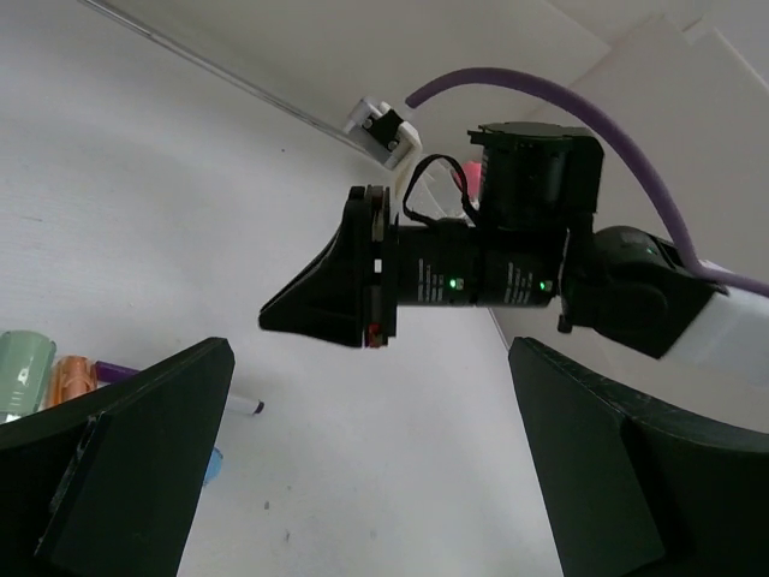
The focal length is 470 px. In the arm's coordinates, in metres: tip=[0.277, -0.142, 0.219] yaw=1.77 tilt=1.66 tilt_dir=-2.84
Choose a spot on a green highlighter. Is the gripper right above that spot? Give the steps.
Green highlighter: pixel (28, 351)
Going straight down, the gripper lands at: (97, 526)
Gap right in the picture ≈ -0.074 m
Gap up in the picture ≈ 0.066 m
Picture right, in the arm's axes = (cos(yaw), sin(yaw)) = (cos(1.77), sin(1.77)) = (-0.198, 0.980)
Picture up, in the arm's axes = (-sin(yaw), cos(yaw)) = (-0.980, -0.198)
Move = gap right × picture right + gap up × picture up = -0.074 × (-0.198, 0.980) + 0.066 × (-0.980, -0.198) = (-0.050, -0.086) m
Goal = tip + move = (0.277, -0.142) + (-0.050, -0.086) = (0.227, -0.228) m
Distance to move = √((-0.050)² + (-0.086)²) = 0.099 m
Lined up (within 0.02 m)? 0.099 ≥ 0.02, so no
